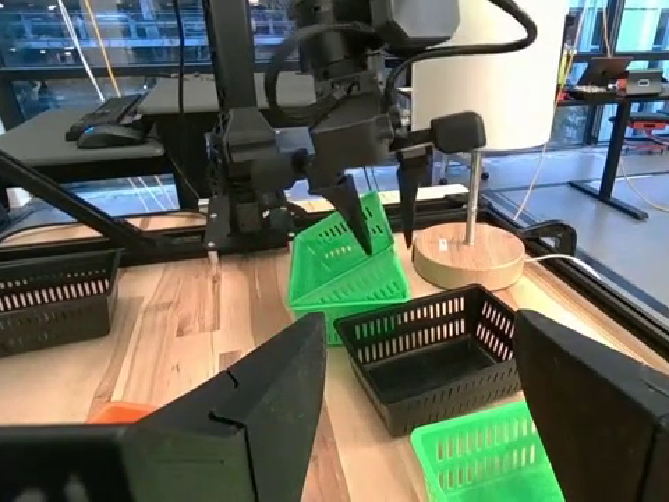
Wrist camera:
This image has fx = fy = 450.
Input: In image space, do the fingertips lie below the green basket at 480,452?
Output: no
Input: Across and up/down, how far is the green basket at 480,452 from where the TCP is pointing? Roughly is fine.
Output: right 2 inches, then down 7 inches
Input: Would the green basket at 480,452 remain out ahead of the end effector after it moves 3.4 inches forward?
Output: yes
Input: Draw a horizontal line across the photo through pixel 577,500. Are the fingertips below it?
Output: no
